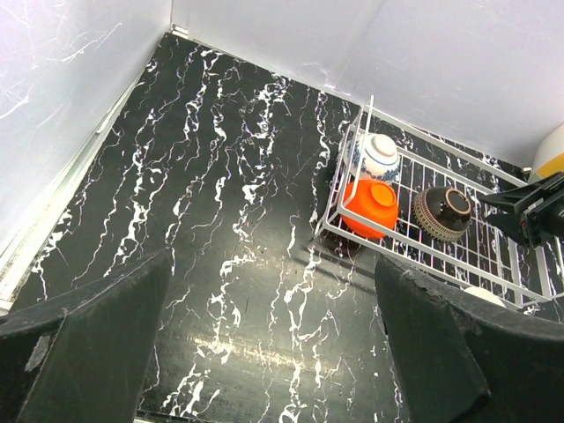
So how far away from us is the point at [422, 170] in this picture? around 79.2 cm
Find the distance between the point at [473, 396] and the camera. around 7.8 cm
is the camera less than 100 cm away from the point at [490, 263]
Yes or no? yes
Range to the point at [215, 152]? around 63.2 cm
